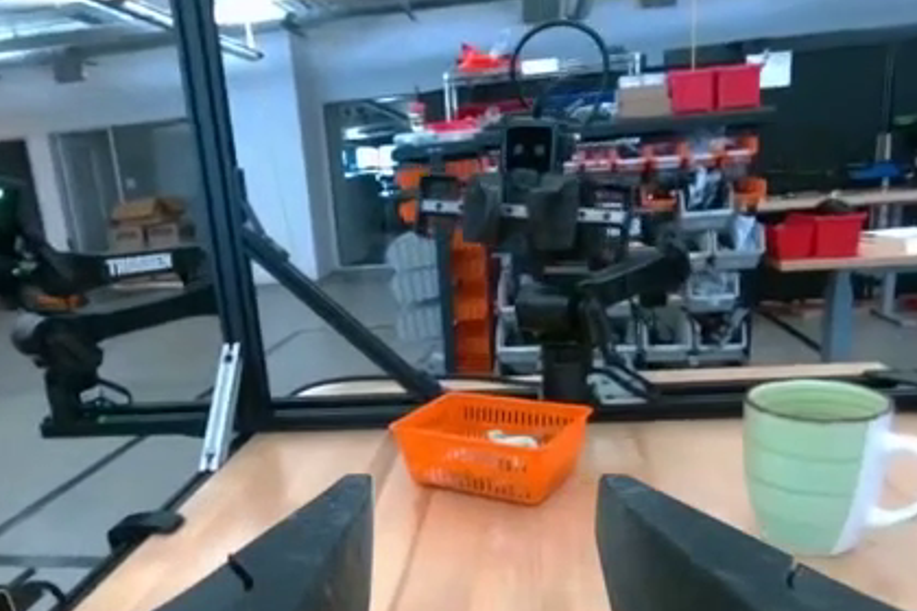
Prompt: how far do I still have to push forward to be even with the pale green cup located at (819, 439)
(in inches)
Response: 11.8 inches

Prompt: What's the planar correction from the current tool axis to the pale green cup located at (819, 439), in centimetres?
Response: 24.0 centimetres to the right, 13.1 centimetres down

